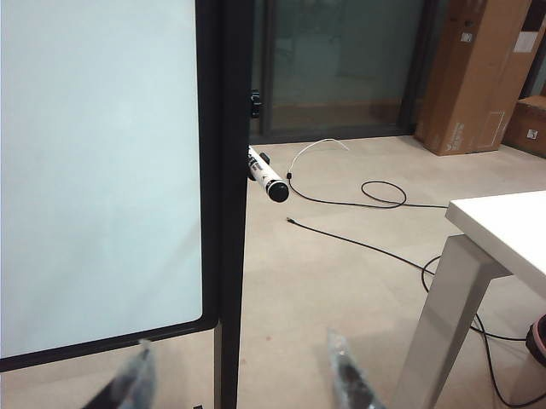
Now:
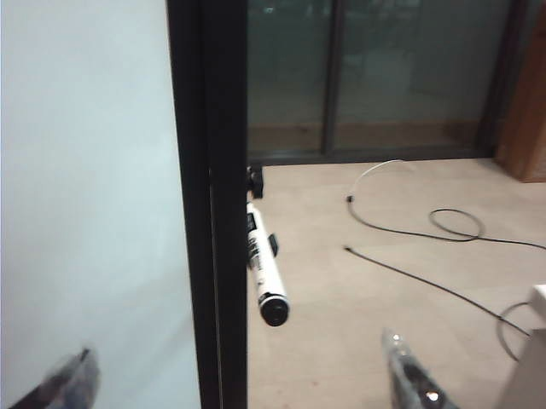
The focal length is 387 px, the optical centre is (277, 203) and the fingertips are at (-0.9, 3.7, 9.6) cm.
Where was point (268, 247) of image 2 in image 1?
[261, 159]
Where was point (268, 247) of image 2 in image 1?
[261, 159]
